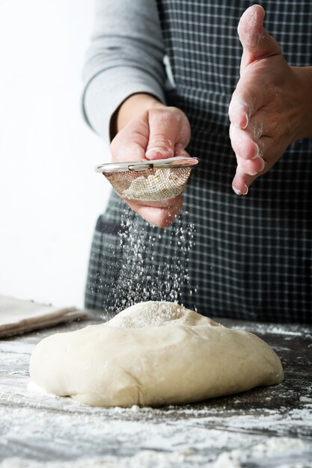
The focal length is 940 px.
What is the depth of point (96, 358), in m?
0.742
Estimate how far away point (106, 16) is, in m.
1.154
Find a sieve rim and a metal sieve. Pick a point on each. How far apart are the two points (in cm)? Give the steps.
Sieve rim: at (147, 164), depth ~ 81.6 cm
Metal sieve: at (149, 177), depth ~ 85.2 cm
Offset in the image plane ~ 0.9 cm
Depth offset = 85.2 - 81.6 = 3.6 cm
Straight-line distance = sqrt(offset in the image plane**2 + depth offset**2) = sqrt(0.9**2 + 3.6**2) = 3.7 cm
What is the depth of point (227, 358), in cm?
76.2
